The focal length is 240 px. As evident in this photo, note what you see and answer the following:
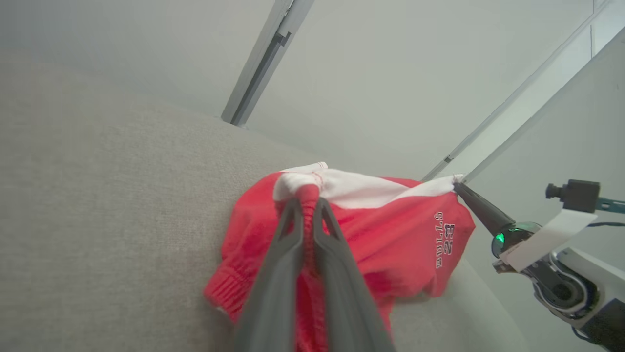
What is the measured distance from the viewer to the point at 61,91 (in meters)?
0.191

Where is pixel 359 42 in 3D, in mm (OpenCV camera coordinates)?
(121, -379, 620)

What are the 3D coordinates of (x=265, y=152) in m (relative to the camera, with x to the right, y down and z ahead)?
(-0.065, -0.047, 0.325)

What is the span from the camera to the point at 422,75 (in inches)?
30.34

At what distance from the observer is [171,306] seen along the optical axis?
0.400ft

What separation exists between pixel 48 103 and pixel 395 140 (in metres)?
0.938

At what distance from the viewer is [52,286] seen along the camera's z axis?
0.098m

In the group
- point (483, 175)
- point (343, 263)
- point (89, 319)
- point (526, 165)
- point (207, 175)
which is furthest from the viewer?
point (483, 175)

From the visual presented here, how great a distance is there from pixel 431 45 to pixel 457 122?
0.429m

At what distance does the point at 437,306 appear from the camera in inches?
11.38

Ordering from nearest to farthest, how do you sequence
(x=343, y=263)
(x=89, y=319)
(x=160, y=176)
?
(x=343, y=263), (x=89, y=319), (x=160, y=176)

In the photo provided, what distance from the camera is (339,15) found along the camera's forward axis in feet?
1.832

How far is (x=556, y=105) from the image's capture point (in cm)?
92.1

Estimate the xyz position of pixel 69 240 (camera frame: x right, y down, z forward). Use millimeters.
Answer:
(-123, 27, 115)

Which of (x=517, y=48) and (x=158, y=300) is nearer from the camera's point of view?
(x=158, y=300)

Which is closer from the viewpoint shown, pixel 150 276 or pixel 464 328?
pixel 150 276

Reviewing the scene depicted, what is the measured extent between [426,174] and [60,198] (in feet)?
4.216

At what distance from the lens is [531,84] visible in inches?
38.91

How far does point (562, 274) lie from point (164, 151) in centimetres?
39.0

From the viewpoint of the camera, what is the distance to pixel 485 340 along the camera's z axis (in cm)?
31.6

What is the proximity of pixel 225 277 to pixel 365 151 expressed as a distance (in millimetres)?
850

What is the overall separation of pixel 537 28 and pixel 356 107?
0.737 m

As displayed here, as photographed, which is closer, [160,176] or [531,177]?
[160,176]
